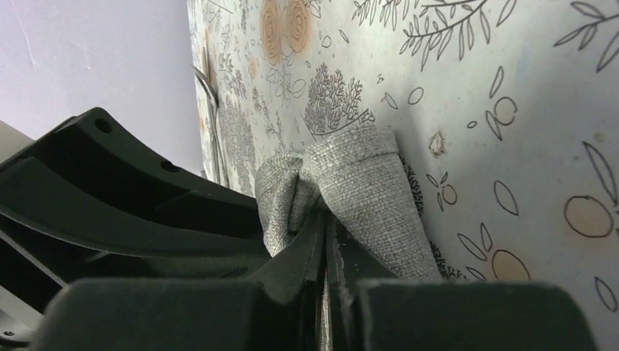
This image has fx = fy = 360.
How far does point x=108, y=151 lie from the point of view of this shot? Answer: 15.5 centimetres
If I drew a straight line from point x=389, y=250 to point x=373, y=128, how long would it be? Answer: 3.8 centimetres
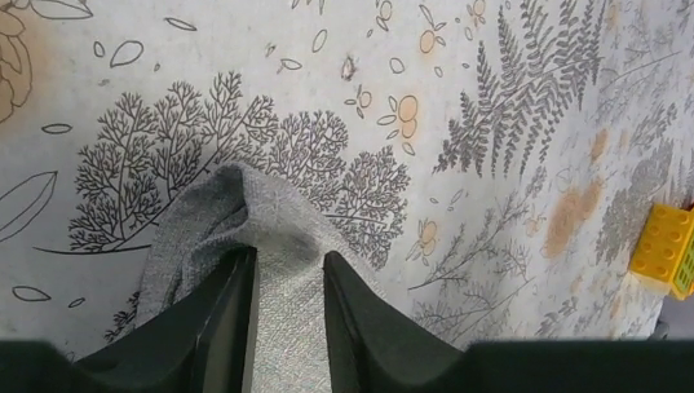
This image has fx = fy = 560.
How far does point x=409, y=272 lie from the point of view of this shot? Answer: 23.4 centimetres
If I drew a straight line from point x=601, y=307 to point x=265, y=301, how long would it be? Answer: 40.1 centimetres
